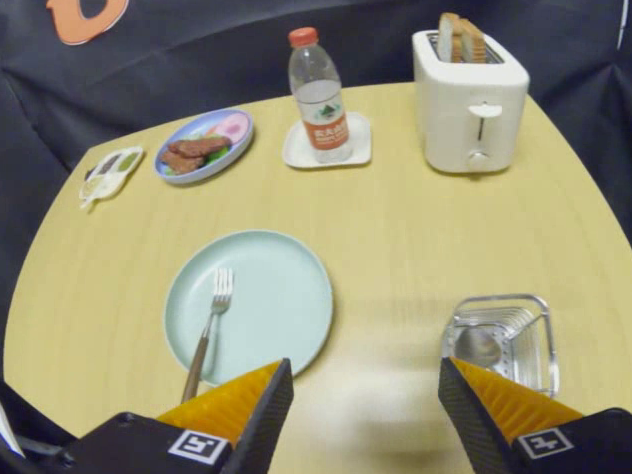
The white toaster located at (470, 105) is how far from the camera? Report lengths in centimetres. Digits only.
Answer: 29.3
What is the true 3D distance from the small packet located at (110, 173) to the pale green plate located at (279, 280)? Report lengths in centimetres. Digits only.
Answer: 52.7
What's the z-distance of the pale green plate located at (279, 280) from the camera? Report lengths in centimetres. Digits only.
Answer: 36.5
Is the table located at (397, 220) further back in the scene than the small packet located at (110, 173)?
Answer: No.
